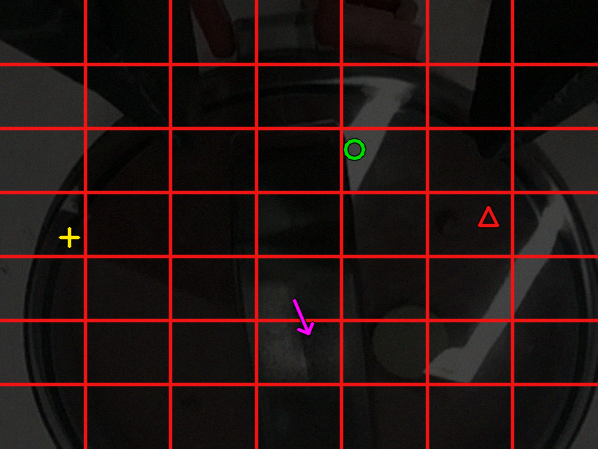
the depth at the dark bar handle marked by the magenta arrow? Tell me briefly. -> I'd estimate 5.7in.
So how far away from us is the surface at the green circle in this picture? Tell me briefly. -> Its depth is about 6.7in.
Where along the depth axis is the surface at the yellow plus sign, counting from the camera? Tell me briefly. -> Looks like 7.1in.
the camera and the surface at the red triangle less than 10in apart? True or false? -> true
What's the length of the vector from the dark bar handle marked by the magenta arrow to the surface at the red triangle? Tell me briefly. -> Straight line: 2.6in.
